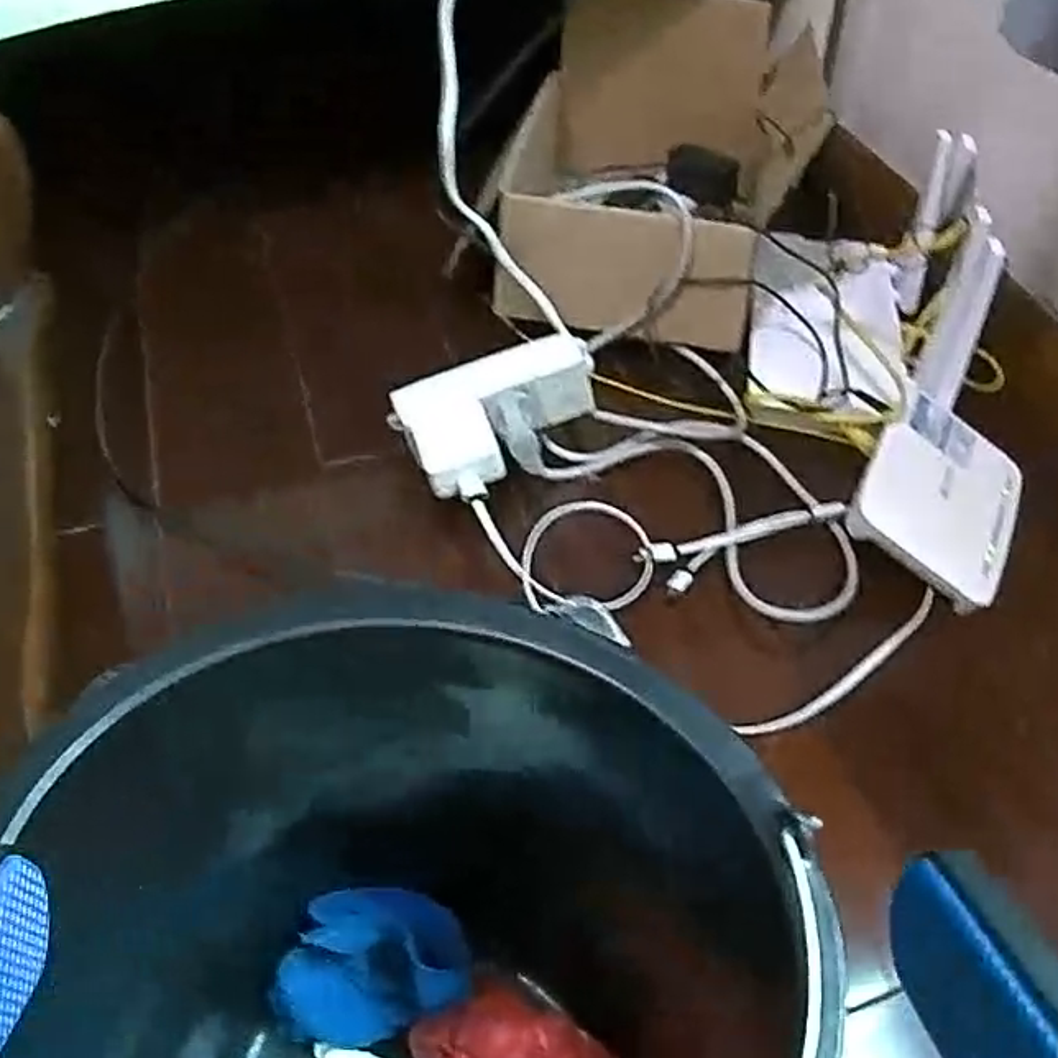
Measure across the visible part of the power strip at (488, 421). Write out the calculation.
True span ≈ 13.3 cm
Edges: (412, 451), (592, 382)
Span in pixels = sqrt((592 - 412)^2 + (451 - 382)^2) = 193 px
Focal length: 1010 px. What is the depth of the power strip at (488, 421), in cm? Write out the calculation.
Distance = focal length * true span / span in pixels = 1010 * 13.3 / 193 = 69.6 cm
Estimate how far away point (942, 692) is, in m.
0.566
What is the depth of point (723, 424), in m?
0.699
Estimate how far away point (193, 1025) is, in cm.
38.2
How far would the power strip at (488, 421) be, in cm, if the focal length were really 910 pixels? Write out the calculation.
Distance = focal length * true span / span in pixels = 910 * 13.3 / 193 = 62.7 cm
